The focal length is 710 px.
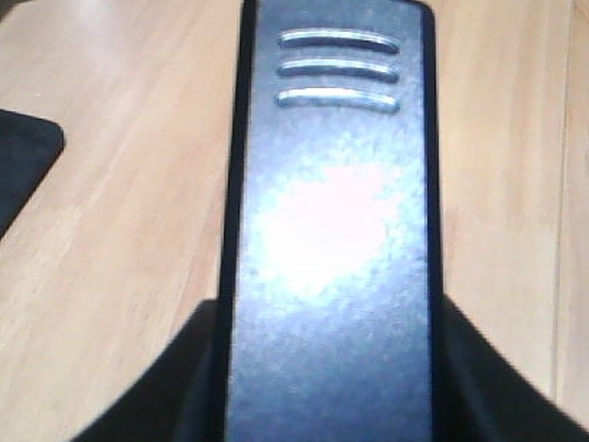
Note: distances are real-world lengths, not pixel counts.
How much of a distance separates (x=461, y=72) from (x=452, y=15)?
0.174 feet

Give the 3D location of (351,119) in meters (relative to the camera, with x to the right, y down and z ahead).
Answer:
(0.008, -0.014, 0.101)

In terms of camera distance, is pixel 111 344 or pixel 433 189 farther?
pixel 111 344

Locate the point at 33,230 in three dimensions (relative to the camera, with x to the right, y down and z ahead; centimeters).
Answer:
(-12.0, 0.4, 33.9)

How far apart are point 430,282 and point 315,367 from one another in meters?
0.019

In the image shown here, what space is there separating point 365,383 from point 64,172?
303mm

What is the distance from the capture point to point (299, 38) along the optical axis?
10.6 centimetres

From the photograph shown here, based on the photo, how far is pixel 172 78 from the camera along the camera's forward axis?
40.5cm

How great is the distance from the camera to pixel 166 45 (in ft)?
1.391

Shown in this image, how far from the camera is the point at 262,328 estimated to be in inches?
3.51

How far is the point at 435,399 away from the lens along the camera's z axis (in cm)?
8.6

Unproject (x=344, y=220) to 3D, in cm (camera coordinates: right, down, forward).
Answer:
(0.7, 0.0, 9.5)

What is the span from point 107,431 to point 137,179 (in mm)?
290

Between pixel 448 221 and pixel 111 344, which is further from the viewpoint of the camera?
pixel 448 221

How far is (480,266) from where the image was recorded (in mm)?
321

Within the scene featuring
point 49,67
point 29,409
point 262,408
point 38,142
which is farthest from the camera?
point 49,67

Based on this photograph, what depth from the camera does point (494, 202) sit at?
0.344 meters

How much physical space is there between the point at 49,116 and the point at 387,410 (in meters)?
0.347

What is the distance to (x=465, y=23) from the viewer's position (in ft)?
1.401

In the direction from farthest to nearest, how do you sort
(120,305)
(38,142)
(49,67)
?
1. (49,67)
2. (38,142)
3. (120,305)

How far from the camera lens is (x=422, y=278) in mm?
93

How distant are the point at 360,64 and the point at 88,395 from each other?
0.225m

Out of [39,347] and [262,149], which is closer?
[262,149]
